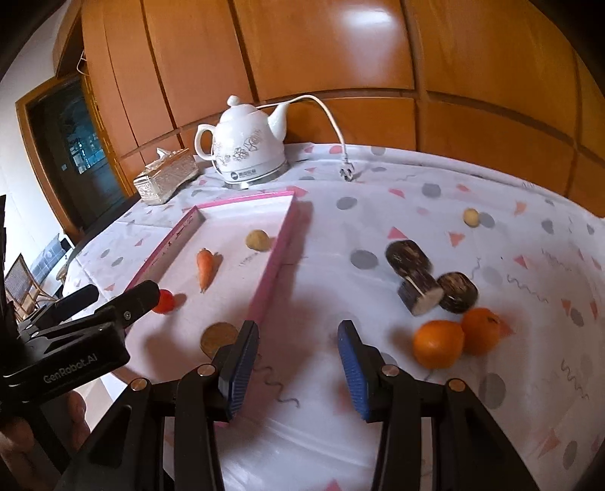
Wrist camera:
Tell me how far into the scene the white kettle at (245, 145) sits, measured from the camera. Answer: ~15.6 inches.
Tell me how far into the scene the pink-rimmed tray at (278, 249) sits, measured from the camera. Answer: ~9.7 inches.
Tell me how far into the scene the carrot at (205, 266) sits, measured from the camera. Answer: ~10.3 inches.
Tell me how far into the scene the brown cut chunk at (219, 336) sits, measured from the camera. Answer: ~6.7 inches.
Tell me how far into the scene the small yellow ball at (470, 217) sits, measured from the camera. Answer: ~9.8 inches.
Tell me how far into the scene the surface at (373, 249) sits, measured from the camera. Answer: ~9.9 inches.
